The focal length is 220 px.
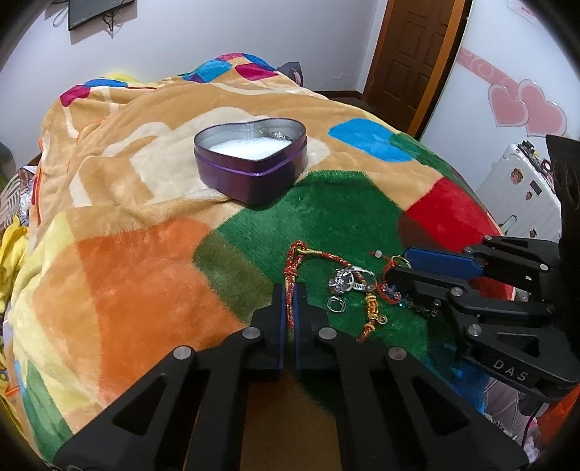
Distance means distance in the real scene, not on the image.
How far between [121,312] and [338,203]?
156 millimetres

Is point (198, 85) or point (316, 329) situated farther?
point (198, 85)

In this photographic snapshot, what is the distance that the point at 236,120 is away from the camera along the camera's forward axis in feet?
0.796

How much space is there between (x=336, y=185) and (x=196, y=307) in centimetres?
13.4

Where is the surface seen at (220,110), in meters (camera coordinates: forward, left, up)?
(0.245, 0.089, 0.158)

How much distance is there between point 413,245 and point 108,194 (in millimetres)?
264

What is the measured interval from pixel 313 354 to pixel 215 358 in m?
0.035

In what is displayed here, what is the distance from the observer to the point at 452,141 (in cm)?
84.0

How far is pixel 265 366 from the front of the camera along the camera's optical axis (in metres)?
0.068

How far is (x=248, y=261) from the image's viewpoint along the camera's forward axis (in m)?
0.133

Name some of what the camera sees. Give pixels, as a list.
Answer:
- red cord [290, 286]

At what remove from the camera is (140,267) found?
0.104 m

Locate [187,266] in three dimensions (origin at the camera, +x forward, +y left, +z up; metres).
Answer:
(0.114, 0.058, -0.018)

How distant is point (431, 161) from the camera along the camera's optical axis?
0.790 ft

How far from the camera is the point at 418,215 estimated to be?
164mm

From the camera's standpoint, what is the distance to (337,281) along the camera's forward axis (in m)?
0.127

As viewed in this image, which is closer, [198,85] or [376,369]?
[376,369]

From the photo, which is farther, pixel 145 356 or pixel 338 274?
pixel 338 274
